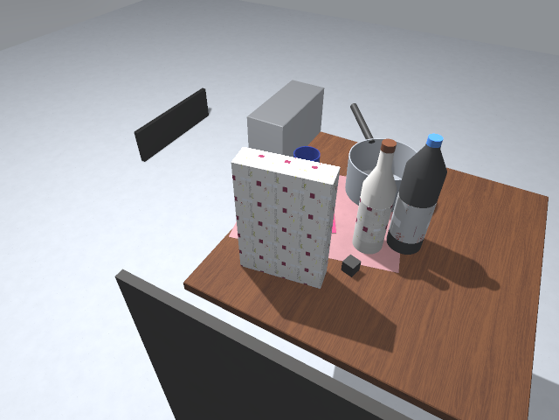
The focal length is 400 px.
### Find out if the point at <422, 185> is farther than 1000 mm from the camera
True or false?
false

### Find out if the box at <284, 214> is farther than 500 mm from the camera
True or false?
true

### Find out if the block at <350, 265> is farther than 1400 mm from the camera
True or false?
false

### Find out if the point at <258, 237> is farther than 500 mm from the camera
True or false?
true

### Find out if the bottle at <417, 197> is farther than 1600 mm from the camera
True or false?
false

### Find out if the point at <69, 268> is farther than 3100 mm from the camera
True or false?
false

